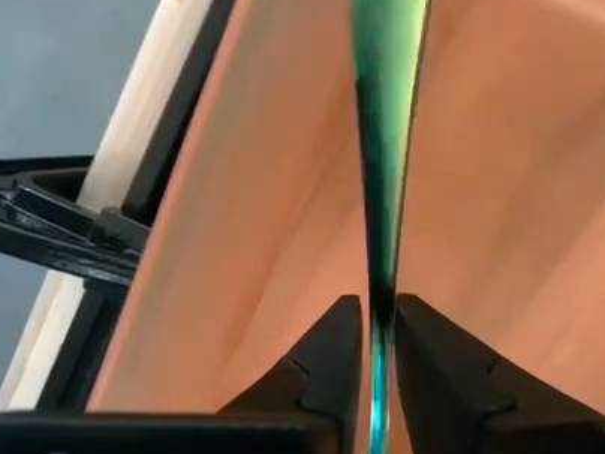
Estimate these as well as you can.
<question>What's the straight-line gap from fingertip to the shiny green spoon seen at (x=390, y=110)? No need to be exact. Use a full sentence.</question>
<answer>The distance from the fingertips to the shiny green spoon seen at (x=390, y=110) is 0.05 metres.</answer>
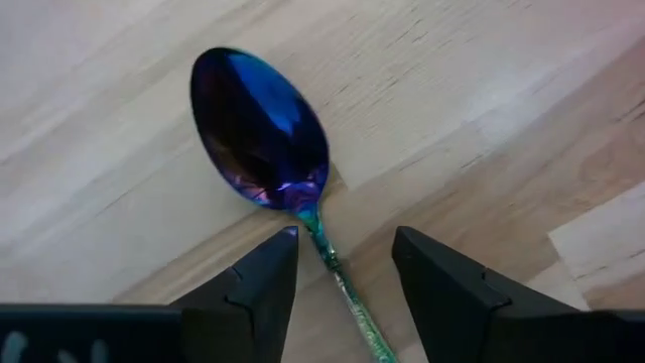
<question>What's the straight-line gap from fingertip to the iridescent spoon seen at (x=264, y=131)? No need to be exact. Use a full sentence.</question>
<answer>The distance from the fingertips to the iridescent spoon seen at (x=264, y=131) is 0.05 metres.</answer>
